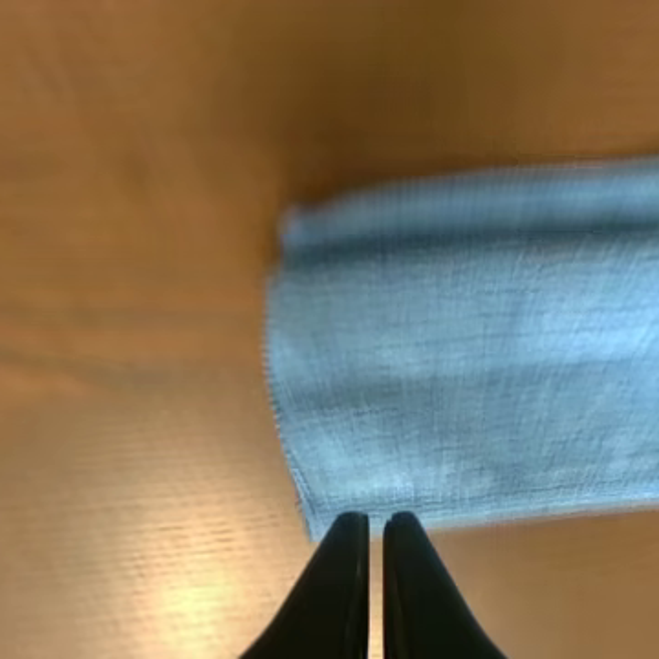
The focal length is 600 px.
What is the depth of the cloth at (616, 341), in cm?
23.0
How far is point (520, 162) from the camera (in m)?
0.221
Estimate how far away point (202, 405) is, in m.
0.211
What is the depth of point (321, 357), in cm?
20.7
